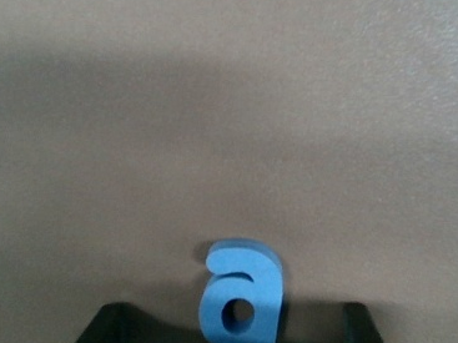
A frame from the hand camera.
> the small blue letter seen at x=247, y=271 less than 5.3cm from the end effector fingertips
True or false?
True
